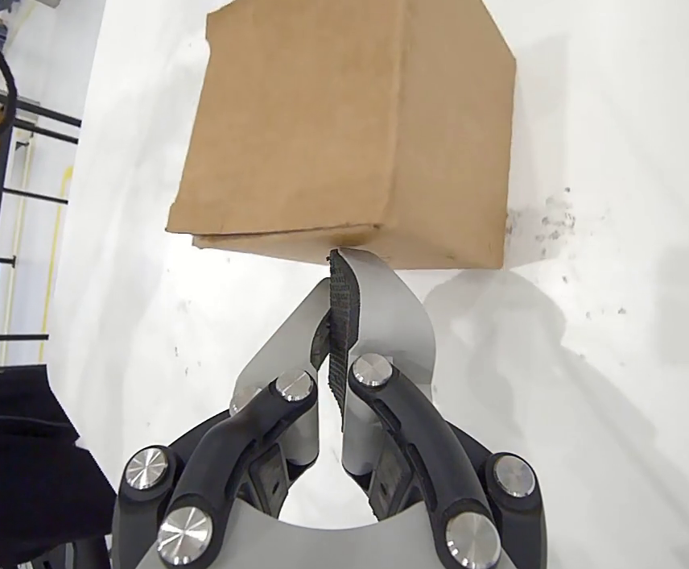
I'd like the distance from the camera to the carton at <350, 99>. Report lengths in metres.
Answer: 0.10
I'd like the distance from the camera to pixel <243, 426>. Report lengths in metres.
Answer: 0.07
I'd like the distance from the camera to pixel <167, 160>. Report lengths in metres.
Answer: 0.35
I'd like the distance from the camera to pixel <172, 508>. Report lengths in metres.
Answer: 0.06
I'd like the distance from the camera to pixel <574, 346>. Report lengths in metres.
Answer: 0.13
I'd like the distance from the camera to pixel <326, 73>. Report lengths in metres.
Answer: 0.10
